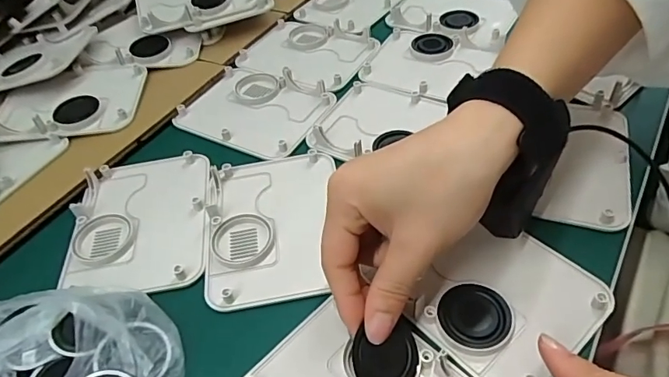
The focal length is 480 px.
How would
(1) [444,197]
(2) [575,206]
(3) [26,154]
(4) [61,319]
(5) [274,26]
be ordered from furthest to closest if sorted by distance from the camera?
(5) [274,26]
(3) [26,154]
(2) [575,206]
(4) [61,319]
(1) [444,197]

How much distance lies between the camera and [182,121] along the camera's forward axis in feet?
1.388

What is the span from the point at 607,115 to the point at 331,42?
0.863 feet

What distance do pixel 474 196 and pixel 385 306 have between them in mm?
70

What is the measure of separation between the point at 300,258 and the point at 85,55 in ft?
1.079

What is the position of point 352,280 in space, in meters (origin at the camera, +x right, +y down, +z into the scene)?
(0.009, 0.048, 0.247)

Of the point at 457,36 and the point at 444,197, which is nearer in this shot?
the point at 444,197

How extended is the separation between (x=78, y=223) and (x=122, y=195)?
3.9 centimetres

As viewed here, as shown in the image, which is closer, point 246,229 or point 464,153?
point 464,153

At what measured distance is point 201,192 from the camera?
0.360 metres

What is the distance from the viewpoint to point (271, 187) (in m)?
0.358

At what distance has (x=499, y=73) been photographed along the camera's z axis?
243 mm

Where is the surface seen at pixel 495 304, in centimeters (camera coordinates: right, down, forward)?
(9.1, 6.6, 26.9)

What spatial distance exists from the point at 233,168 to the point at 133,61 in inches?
7.66

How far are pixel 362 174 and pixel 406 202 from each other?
0.083ft

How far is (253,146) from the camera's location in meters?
0.391

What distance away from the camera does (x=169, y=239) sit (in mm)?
332

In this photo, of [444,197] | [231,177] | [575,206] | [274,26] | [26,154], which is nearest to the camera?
[444,197]

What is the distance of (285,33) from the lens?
510 millimetres

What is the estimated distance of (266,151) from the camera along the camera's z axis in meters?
0.385

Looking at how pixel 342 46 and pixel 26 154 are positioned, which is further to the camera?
pixel 342 46

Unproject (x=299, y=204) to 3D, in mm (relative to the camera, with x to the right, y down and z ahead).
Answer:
(-25, 11, 343)

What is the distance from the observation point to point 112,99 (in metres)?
0.441
